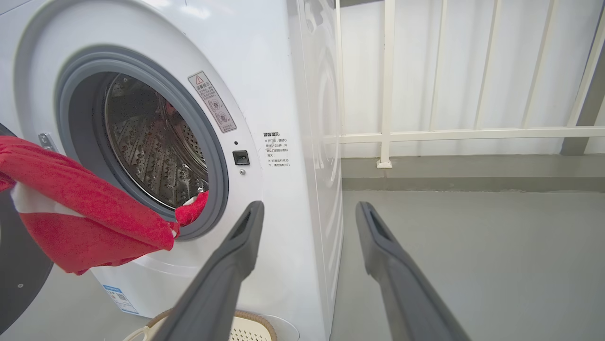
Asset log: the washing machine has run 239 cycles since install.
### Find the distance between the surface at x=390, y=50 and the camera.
98.9 centimeters

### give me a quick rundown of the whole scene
A white front-loading machine stands on a grey floor, with a red and white cloth hanging at its opening. A pale railing runs along the right in front of a white backdrop, and part of a woven-looking basket shows at the bottom. Two dark gripper fingers reach in from the bottom edge.

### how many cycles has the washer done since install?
239 cycles

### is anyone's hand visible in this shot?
No, there's no hand in view.

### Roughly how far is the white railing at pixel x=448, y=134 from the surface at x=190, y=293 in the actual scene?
128.8 centimeters

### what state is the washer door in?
The washer door is open.

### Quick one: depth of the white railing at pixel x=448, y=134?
108.5 centimeters

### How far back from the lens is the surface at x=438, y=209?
95.1 centimeters

